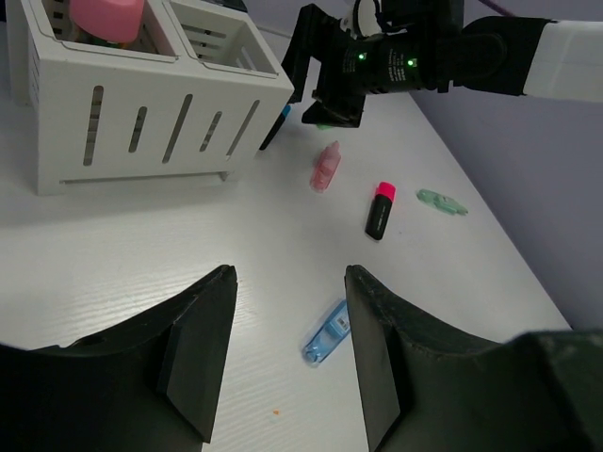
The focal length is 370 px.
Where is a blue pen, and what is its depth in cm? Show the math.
Pixel: (328, 334)
Edge pixels: (321, 326), (339, 342)
Span in pixels = √((339 - 321)² + (342 - 326)²) = 24 px
Real span ≈ 2.3 cm
Depth = focal length × real span / span in pixels = 370 × 2.3 / 24 = 35.5 cm
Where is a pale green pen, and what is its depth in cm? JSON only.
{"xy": [442, 201], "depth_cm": 61.3}
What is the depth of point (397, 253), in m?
0.486
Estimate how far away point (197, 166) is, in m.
0.348
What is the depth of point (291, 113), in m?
0.535
